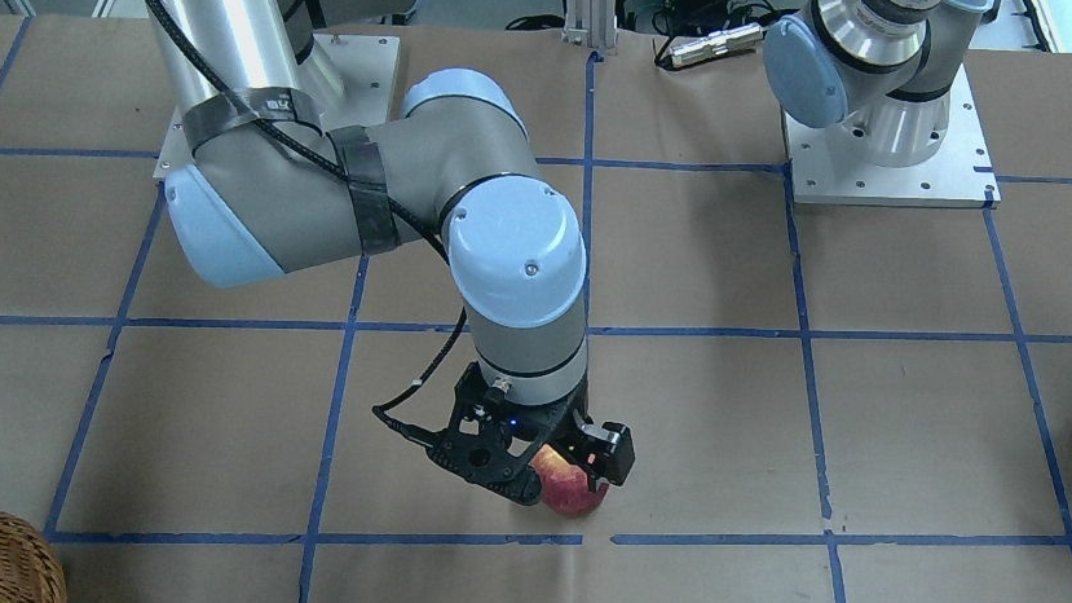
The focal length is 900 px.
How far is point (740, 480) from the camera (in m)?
0.891
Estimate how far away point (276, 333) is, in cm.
94.6
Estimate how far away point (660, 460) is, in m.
0.896
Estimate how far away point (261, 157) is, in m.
0.533
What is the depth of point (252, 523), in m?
0.845
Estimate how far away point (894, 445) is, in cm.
91.6
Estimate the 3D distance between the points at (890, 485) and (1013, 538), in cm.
12.5
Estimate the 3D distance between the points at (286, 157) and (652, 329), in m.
0.498
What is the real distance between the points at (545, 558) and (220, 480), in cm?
32.3
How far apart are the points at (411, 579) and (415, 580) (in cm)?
0.4
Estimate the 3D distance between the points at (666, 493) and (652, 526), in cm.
3.6
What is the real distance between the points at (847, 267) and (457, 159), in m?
0.590
